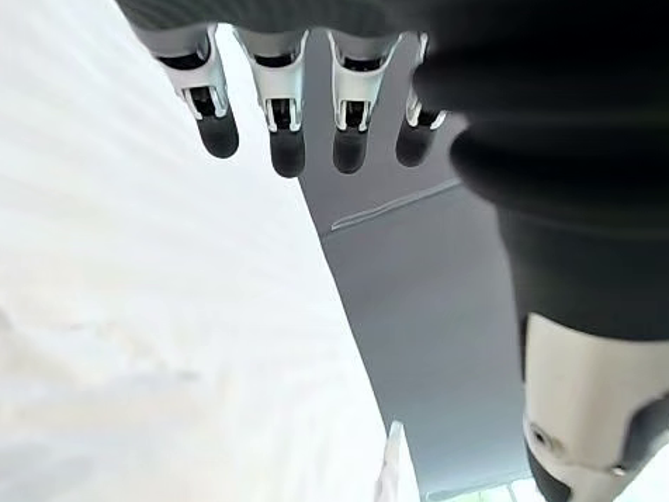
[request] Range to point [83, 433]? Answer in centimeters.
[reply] 14.8 centimeters.
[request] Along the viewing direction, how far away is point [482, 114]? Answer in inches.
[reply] 2.5 inches.
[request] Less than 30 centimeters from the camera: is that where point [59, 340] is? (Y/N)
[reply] Y.
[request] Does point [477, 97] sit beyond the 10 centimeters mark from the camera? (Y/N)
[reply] N.
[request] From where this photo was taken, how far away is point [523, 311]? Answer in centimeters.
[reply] 8.7 centimeters.
